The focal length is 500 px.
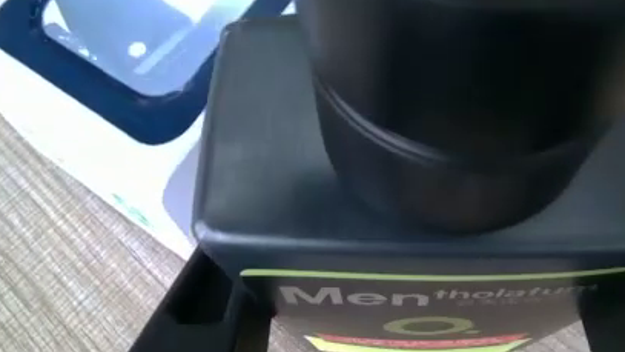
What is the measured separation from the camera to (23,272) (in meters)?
0.19

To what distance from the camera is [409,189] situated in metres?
0.06

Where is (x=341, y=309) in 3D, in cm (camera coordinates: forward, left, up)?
(9.3, -0.5, -2.5)

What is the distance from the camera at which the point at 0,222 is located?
0.673 ft

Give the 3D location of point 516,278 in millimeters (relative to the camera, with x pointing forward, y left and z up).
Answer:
(74, -32, -16)

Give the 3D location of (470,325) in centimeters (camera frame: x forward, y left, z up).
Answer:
(10.1, -3.3, -3.2)

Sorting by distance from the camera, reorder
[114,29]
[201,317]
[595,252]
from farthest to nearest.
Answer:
[114,29]
[201,317]
[595,252]

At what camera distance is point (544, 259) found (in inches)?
2.63

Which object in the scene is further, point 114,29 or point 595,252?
point 114,29

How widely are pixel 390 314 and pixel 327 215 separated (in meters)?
0.04

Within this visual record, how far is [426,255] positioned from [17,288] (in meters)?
0.18

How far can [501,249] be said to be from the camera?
6.7cm

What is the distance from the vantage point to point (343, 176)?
68 millimetres

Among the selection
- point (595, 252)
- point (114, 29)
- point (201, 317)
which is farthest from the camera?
point (114, 29)

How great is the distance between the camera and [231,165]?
0.07 meters

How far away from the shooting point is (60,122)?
15.6cm

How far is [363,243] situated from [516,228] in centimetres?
2.2

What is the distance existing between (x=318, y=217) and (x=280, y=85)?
0.02m

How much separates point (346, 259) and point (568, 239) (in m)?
0.03

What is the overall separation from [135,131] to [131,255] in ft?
0.21

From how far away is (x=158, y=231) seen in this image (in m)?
0.17

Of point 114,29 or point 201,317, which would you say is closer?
point 201,317
